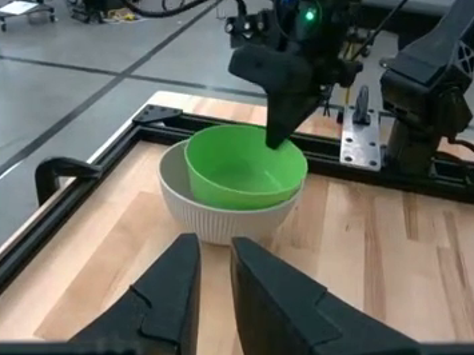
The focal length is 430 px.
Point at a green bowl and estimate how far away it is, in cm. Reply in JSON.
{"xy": [247, 175], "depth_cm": 47.4}
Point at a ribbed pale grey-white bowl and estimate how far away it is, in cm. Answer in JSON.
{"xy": [218, 224], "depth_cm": 40.1}
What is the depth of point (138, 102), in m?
2.688
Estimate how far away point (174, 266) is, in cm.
8.6
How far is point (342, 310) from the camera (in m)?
0.068
